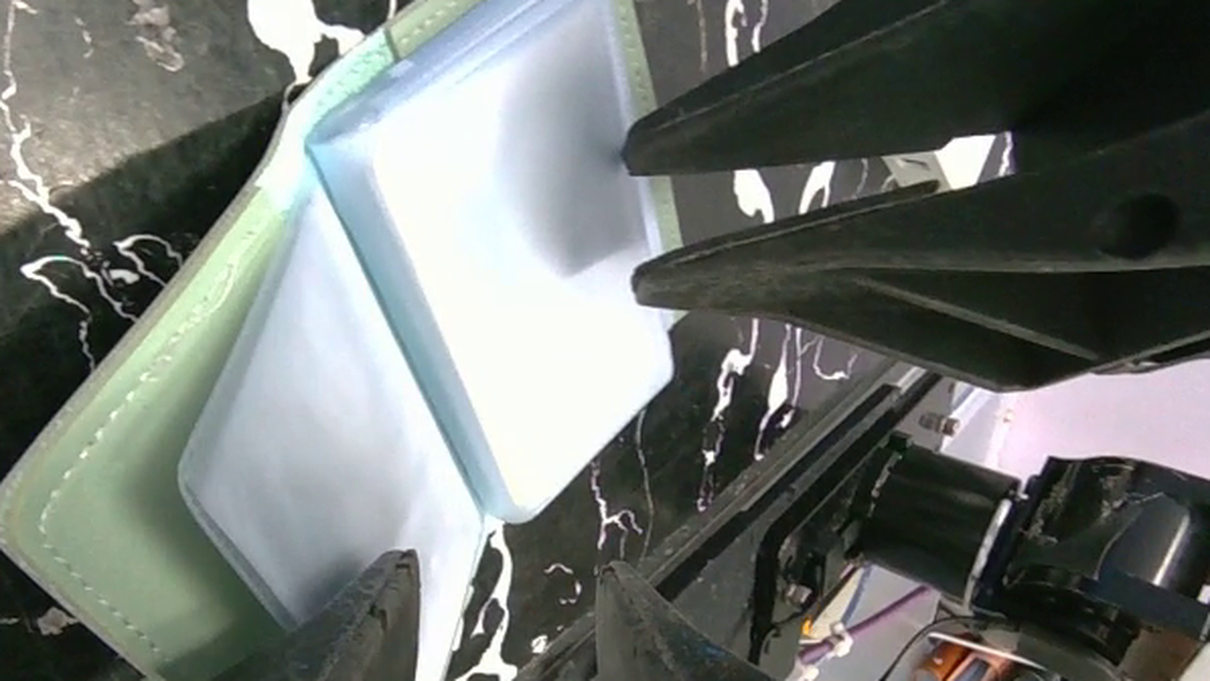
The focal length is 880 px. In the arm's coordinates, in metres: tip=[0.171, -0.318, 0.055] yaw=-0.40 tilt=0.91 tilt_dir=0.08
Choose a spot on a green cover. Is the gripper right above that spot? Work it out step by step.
Green cover: at (94, 525)
Going straight down, the gripper lands at: (402, 523)
Error right in the picture ≈ -0.059 m
Error up in the picture ≈ 0.034 m
Picture right, in the arm's axes = (cos(yaw), sin(yaw)) = (cos(-0.40), sin(-0.40)) = (0.921, -0.389)
Picture up, in the arm's axes = (-sin(yaw), cos(yaw)) = (0.389, 0.921)
Move = error right × picture right + error up × picture up = -0.059 × (0.921, -0.389) + 0.034 × (0.389, 0.921) = (-0.041, 0.054) m
Target = tip + move = (0.171, -0.318) + (-0.041, 0.054) = (0.130, -0.264) m
Distance to move = √((-0.041)² + 0.054²) = 0.068 m
Lined up (within 0.02 m)? 0.068 ≥ 0.02, so no
